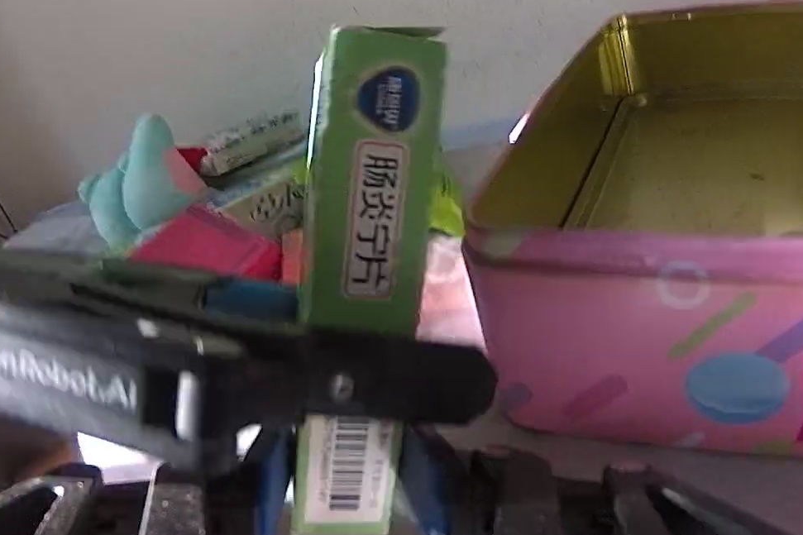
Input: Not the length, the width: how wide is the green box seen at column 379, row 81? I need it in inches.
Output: 0.8
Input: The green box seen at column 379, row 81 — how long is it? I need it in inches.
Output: 2.1
